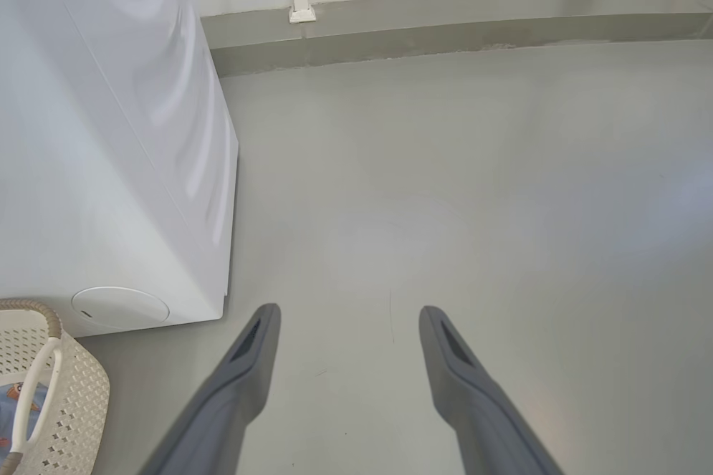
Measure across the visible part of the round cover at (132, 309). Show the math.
Actual span ≈ 10.7 cm
Opposite edges: (74, 309), (168, 309)
Span in the image = 168 − 74 = 94 px
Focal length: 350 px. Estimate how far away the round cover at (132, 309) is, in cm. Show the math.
Depth = focal length × actual span ÷ span in the image = 350 × 10.7 ÷ 94 = 39.8 cm
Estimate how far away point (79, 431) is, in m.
0.343
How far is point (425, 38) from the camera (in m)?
0.860
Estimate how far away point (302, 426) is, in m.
0.383
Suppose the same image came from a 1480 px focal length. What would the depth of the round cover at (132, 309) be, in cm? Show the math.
Depth = focal length × actual span ÷ span in the image = 1480 × 10.7 ÷ 94 = 168.5 cm
